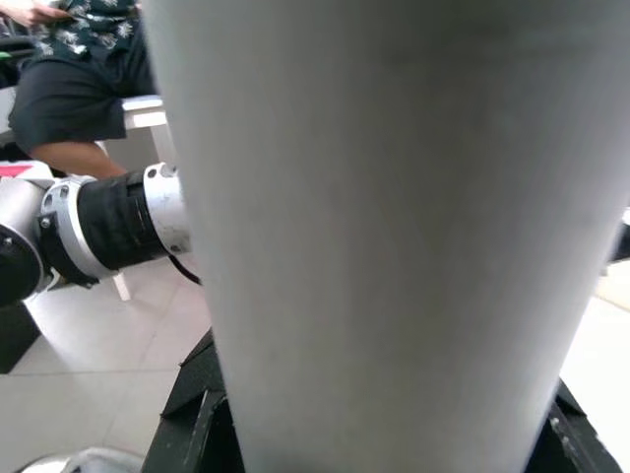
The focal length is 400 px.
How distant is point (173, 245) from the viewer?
0.804ft

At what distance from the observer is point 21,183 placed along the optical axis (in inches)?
9.25

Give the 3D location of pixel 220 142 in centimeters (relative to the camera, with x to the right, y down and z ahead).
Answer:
(-1.2, -1.1, 4.8)

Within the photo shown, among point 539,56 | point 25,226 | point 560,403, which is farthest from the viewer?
point 25,226

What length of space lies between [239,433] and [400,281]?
0.041m

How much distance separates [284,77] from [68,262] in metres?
0.246

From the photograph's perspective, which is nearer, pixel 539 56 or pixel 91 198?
pixel 539 56

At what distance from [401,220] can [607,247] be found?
0.030 metres

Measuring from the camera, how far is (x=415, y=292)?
5.0 cm

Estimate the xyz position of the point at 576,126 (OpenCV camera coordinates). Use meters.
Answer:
(0.029, -0.012, 0.043)

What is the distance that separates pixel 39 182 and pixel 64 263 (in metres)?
0.054

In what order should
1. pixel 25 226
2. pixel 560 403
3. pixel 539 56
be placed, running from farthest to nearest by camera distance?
pixel 25 226 → pixel 560 403 → pixel 539 56

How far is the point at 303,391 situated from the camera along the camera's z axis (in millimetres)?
59

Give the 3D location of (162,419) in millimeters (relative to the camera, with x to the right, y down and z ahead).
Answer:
(-25, 30, 64)

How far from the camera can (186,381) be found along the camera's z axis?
0.223ft

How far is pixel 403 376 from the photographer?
0.055 m

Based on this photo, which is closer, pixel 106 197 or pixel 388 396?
pixel 388 396

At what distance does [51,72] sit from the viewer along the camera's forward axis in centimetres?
96.7

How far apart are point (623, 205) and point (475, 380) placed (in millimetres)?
30

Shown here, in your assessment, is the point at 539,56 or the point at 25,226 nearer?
the point at 539,56

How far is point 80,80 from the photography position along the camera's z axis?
0.985 m

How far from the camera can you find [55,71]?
38.22 inches

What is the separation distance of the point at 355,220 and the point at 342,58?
0.018m
